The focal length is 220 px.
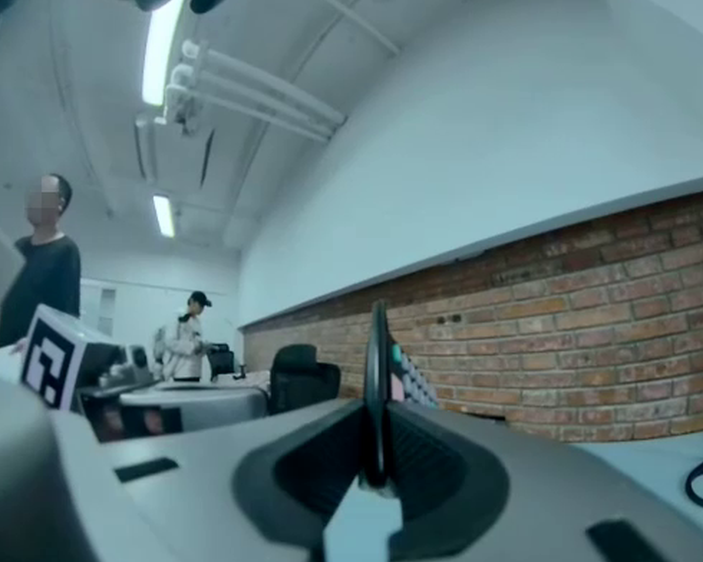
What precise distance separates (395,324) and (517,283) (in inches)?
22.14

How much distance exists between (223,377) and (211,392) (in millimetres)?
2324

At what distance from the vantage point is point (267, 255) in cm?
248.2

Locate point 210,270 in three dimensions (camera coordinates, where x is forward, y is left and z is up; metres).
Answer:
(3.852, 2.742, 0.232)

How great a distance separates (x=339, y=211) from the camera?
50.62 inches

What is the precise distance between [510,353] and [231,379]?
2254mm

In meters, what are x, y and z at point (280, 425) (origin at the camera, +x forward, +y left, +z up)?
(0.074, 0.030, -0.057)

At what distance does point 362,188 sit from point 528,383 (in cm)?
115.8

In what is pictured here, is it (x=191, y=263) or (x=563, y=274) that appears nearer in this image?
(x=563, y=274)

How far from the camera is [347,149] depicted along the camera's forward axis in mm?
1343

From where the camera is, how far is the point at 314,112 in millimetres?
1516

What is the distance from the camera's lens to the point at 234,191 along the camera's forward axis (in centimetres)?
285.0

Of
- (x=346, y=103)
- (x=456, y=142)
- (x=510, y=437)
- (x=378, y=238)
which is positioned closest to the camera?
(x=510, y=437)

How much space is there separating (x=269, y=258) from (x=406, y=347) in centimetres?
199.8

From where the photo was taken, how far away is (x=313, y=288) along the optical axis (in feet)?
4.624

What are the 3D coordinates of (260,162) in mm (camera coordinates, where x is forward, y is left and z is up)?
(2263, 1068, 1358)

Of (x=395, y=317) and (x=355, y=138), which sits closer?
(x=395, y=317)

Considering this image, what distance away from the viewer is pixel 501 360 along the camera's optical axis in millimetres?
575

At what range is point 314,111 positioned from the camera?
1.506m

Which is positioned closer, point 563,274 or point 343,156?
point 563,274

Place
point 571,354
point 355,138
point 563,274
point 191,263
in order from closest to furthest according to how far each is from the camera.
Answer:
point 571,354 < point 563,274 < point 355,138 < point 191,263

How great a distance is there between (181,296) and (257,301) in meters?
2.124

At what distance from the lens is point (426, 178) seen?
2.568 ft
